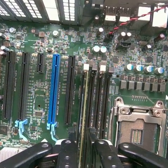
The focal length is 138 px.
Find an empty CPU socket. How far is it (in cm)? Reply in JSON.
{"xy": [138, 131], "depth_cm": 18.5}
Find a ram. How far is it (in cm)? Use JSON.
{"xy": [84, 105], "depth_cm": 18.3}
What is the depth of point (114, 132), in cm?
18.6
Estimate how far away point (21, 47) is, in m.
0.19
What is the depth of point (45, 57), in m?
0.19
